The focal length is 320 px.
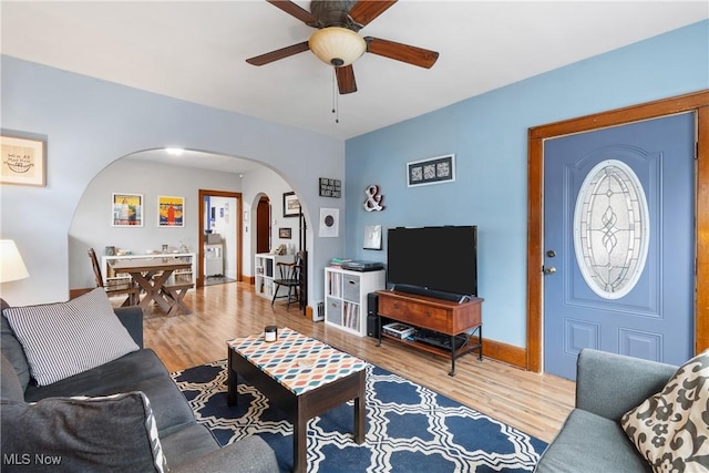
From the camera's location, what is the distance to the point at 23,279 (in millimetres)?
2459

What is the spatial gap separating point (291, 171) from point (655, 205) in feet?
11.3

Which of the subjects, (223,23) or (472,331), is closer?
(223,23)

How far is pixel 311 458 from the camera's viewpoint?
5.59 ft

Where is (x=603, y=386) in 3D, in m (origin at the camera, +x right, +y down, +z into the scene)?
(1.08, 0.65, 1.39)

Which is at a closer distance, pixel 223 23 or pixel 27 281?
pixel 223 23

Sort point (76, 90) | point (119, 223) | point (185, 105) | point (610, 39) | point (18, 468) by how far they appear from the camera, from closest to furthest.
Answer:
1. point (18, 468)
2. point (610, 39)
3. point (76, 90)
4. point (185, 105)
5. point (119, 223)

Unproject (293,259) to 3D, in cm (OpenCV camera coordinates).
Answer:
(-106, 40, 553)

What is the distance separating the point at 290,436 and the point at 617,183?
9.25 ft

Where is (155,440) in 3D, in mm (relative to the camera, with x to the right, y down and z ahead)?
(-471, 483, 763)

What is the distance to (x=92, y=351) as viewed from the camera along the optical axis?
1803 mm

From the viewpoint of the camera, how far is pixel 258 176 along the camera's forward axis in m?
6.63

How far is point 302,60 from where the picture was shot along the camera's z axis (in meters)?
2.45

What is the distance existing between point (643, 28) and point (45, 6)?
12.0 ft

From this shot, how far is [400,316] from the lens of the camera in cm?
318

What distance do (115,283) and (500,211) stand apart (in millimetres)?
5709

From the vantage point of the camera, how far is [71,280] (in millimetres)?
5363

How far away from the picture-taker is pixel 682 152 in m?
2.09

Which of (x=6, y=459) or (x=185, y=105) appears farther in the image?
(x=185, y=105)

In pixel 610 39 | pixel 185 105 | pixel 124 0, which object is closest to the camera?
pixel 124 0

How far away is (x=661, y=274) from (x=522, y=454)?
1.56 meters

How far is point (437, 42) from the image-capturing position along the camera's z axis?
7.30 ft

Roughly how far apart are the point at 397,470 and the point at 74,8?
315 centimetres
